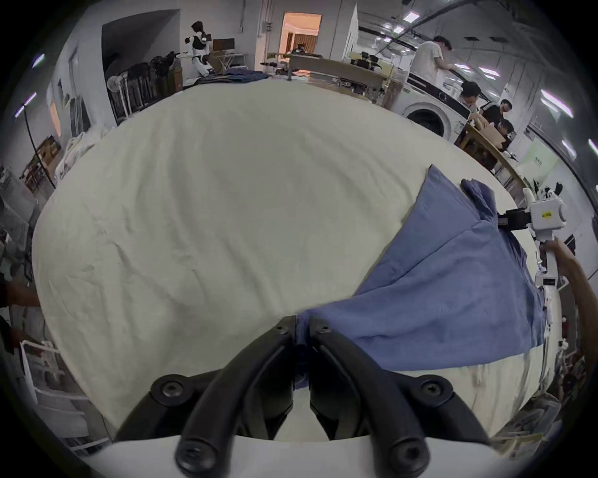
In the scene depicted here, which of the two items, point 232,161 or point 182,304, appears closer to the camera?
point 182,304

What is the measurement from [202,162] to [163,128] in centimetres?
21.4

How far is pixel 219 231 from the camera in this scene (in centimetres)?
15.0

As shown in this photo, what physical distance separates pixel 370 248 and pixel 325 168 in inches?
4.82

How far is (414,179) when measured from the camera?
26.1 cm

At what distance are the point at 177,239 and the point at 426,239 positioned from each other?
27.0 cm

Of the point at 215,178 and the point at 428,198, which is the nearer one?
the point at 215,178

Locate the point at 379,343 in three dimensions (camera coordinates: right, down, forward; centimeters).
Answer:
(6.0, 7.7, 10.8)

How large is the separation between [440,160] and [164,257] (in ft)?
2.054

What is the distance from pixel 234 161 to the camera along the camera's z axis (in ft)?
0.670

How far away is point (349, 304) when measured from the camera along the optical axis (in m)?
0.129

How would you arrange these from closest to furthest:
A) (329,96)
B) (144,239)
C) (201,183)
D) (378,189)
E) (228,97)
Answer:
(144,239), (201,183), (378,189), (228,97), (329,96)

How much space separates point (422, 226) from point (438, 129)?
145.5cm

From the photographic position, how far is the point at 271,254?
0.483 feet

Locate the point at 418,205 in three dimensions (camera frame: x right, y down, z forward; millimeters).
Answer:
(169, -49, 212)

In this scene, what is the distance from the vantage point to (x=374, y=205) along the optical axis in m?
0.201

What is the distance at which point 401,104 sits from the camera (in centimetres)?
88.2

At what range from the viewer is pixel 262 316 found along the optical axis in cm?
12.1

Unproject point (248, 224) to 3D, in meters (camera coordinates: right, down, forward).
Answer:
(-0.046, -0.013, 0.158)

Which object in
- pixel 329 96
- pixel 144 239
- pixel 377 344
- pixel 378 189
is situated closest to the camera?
pixel 377 344

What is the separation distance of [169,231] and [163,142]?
21.4 cm

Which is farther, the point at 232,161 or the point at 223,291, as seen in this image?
the point at 232,161

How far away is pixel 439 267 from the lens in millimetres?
142
